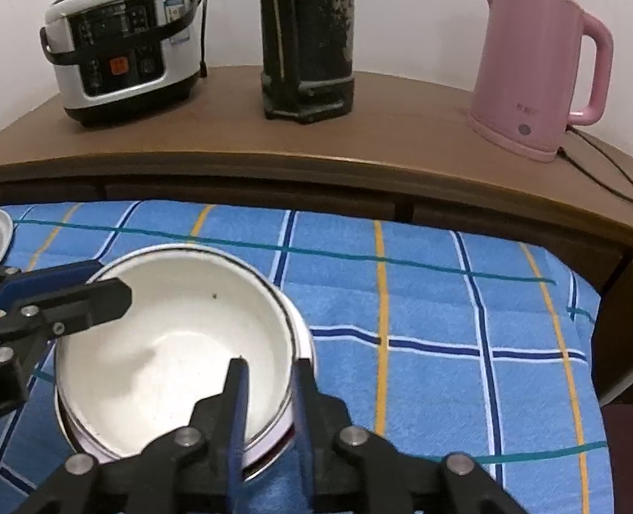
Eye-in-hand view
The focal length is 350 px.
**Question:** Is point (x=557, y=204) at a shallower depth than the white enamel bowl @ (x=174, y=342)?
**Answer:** nope

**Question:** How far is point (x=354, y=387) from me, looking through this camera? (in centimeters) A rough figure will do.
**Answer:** 20

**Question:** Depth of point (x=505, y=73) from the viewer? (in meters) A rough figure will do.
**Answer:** 0.34

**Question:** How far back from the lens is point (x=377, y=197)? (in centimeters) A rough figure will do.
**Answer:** 34

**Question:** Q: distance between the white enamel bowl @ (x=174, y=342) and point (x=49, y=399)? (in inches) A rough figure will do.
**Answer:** 4

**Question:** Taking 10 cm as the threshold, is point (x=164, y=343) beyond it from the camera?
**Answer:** yep

